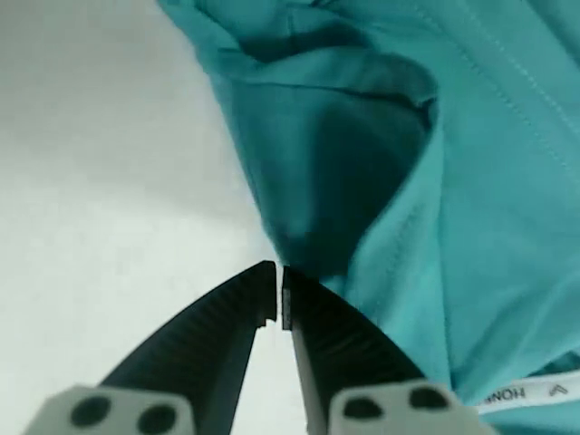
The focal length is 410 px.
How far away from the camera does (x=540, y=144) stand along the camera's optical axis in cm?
12.5

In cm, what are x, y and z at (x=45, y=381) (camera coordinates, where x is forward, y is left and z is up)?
(17.1, 10.6, -6.8)

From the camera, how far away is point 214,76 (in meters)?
0.12

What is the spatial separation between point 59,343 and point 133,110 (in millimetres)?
101

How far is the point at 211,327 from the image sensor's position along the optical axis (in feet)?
0.33

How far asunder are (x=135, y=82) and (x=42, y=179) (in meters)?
0.05

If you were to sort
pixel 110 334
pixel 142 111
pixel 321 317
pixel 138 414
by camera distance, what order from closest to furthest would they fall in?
pixel 138 414 < pixel 321 317 < pixel 142 111 < pixel 110 334

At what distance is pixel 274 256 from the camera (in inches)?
5.83

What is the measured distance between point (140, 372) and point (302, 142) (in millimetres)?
77

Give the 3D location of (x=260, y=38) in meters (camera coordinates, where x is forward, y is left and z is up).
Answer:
(0.115, 0.011, 0.050)

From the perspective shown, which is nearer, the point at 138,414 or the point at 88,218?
the point at 138,414

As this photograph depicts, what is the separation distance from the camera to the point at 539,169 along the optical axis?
5.05 inches

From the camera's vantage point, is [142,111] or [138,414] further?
[142,111]

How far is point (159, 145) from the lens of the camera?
0.13 meters

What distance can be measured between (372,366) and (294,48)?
0.282 feet

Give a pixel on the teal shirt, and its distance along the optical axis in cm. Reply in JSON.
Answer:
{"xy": [489, 182], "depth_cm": 13.0}

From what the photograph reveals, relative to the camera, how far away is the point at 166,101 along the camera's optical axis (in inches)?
4.96

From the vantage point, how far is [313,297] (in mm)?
114
